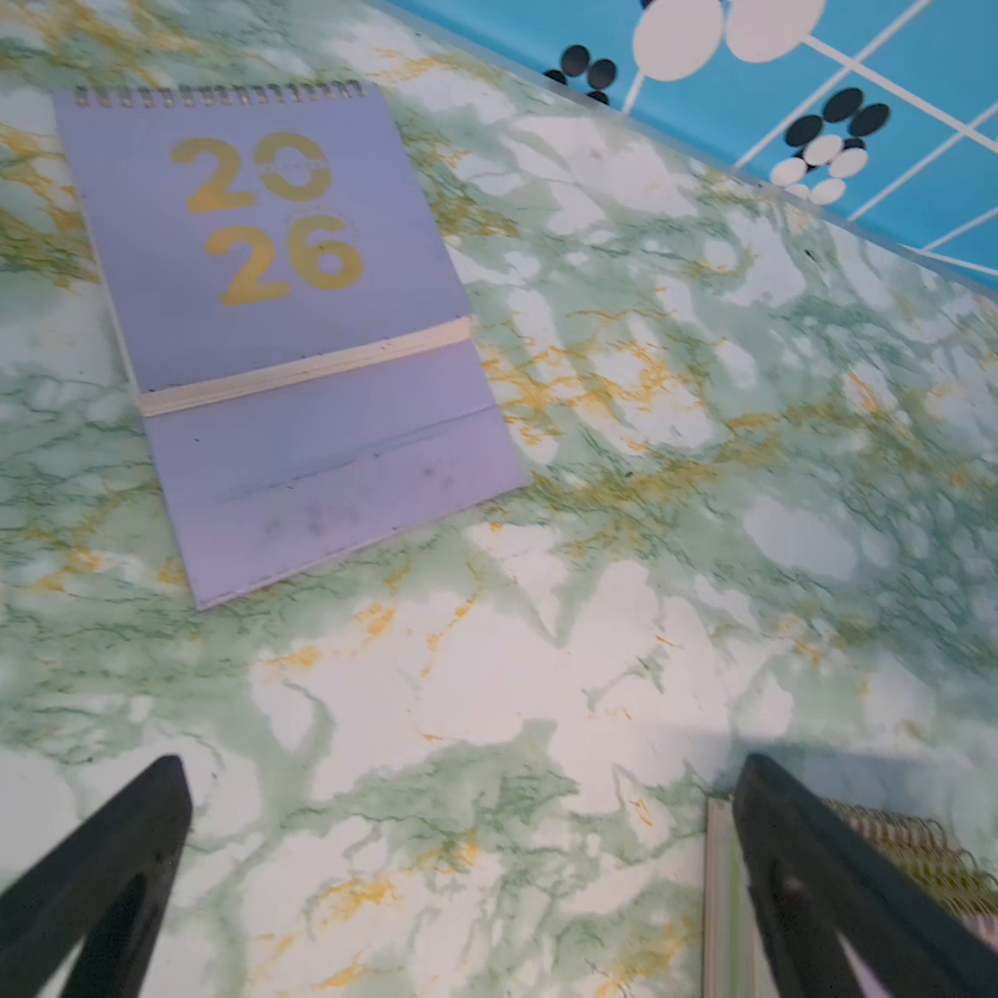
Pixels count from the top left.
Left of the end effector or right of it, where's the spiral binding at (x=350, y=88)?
left
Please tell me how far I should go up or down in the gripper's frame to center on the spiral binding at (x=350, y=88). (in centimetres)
up 12.3
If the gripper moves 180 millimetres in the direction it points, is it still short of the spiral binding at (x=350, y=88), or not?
Yes.
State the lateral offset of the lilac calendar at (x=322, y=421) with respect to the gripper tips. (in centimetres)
left 5.8
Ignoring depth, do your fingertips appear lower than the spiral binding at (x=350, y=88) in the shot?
Yes.
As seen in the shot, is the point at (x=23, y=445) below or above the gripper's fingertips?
Above.
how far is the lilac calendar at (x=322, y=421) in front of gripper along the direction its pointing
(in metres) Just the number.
0.173
